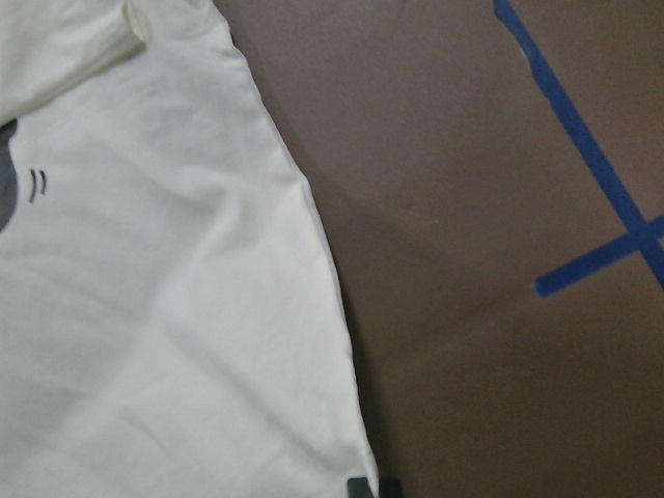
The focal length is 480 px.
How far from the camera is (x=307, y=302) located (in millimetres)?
253

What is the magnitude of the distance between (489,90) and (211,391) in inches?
8.86

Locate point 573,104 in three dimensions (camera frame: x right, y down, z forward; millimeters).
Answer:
(127, -76, 254)

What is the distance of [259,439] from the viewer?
0.247 m

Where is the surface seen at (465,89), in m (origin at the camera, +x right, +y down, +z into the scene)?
(0.073, -0.087, 0.265)

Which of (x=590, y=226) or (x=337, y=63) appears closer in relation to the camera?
(x=590, y=226)

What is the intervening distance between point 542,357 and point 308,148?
0.557ft

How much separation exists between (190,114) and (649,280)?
0.270 meters

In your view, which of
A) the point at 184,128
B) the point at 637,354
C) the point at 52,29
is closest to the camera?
the point at 637,354

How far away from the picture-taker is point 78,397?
11.34 inches

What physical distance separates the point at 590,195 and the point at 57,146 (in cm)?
31.9

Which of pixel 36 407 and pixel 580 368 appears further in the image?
pixel 36 407

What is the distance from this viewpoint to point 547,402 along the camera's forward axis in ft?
0.806

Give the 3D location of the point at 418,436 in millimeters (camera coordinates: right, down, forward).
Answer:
(45, 101, 256)

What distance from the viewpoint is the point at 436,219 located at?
0.863 ft

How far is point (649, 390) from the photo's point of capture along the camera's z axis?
238mm

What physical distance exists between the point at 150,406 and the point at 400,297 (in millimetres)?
157

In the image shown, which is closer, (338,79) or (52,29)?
(338,79)

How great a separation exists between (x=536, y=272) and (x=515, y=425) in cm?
8.0

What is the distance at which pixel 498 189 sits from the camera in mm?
258

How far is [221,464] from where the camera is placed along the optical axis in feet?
0.839

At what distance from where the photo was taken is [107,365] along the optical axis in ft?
0.942

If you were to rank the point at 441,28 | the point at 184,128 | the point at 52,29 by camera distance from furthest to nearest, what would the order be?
the point at 52,29, the point at 184,128, the point at 441,28
